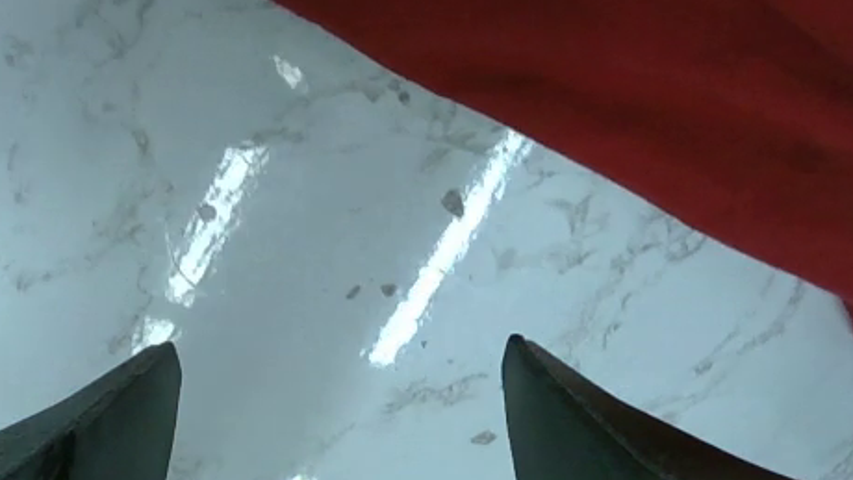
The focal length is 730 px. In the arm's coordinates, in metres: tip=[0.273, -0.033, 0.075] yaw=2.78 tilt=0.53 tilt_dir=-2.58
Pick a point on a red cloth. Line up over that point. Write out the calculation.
Red cloth: pixel (633, 8)
Spot straight below the gripper: (262, 235)
Error right in the picture ≈ 0.110 m
Error up in the picture ≈ 0.058 m
Picture right, in the arm's axes = (cos(yaw), sin(yaw)) = (cos(2.78), sin(2.78)) = (-0.935, 0.354)
Picture up, in the arm's axes = (-sin(yaw), cos(yaw)) = (-0.354, -0.935)
Move = error right * picture right + error up * picture up = 0.110 * (-0.935, 0.354) + 0.058 * (-0.354, -0.935) = (-0.123, -0.015) m
New position = tip + move = (0.273, -0.033) + (-0.123, -0.015) = (0.150, -0.048) m
Distance to move = sqrt((-0.123)^2 + (-0.015)^2) = 0.124 m
Lined up before the move (within 0.02 m)? 0.124 >= 0.02, so no
